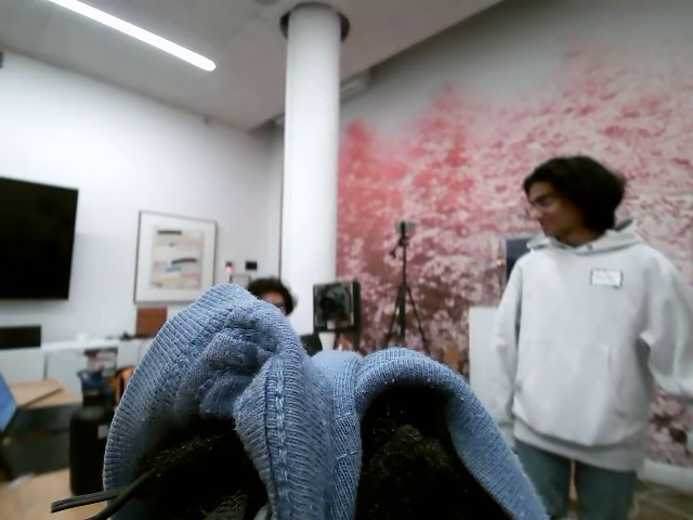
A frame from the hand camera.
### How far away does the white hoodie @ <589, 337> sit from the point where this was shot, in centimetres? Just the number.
90.3

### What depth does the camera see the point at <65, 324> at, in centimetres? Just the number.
301.1

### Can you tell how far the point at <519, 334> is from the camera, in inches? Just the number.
41.3

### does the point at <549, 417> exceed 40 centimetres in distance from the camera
yes

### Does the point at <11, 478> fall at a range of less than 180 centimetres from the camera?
yes

